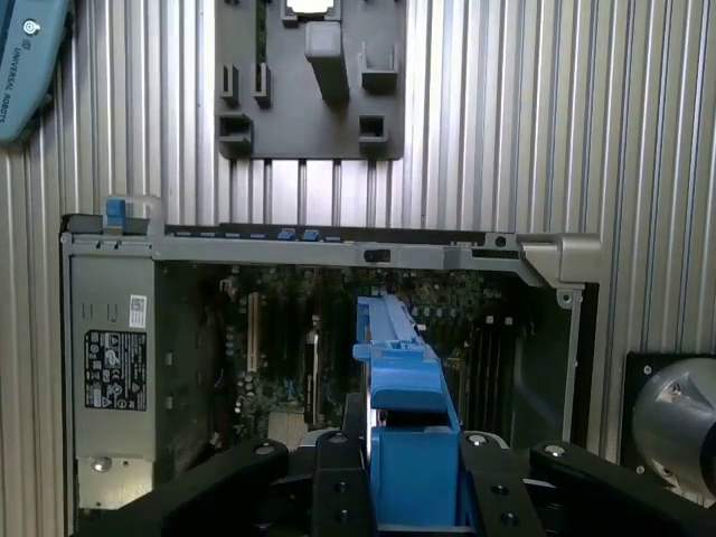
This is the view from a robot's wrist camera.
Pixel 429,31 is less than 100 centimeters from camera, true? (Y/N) Y
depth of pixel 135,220 35.6 centimeters
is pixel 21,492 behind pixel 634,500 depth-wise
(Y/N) Y
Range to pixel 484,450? 11.7 centimeters
